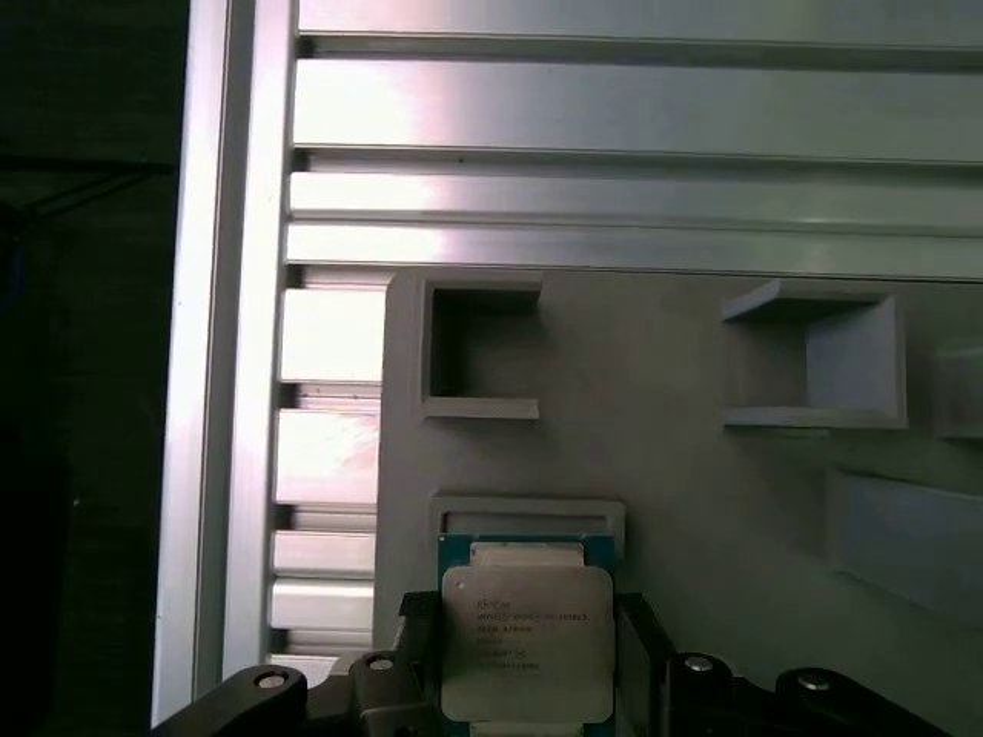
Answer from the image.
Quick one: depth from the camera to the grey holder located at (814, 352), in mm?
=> About 189 mm from the camera.
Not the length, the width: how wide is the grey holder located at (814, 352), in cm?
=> My estimate is 5.0 cm.
